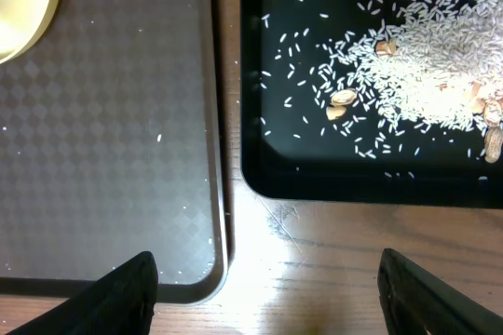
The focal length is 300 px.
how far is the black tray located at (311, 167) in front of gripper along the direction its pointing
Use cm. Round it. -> 16 cm
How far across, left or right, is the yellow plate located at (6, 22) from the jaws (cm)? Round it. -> 22 cm to the left
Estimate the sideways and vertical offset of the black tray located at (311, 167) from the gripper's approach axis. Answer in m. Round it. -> 0.04 m to the right, 0.04 m down
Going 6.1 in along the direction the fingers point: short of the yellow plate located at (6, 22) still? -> Yes
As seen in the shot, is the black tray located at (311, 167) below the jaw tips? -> No
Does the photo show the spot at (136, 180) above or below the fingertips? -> Above
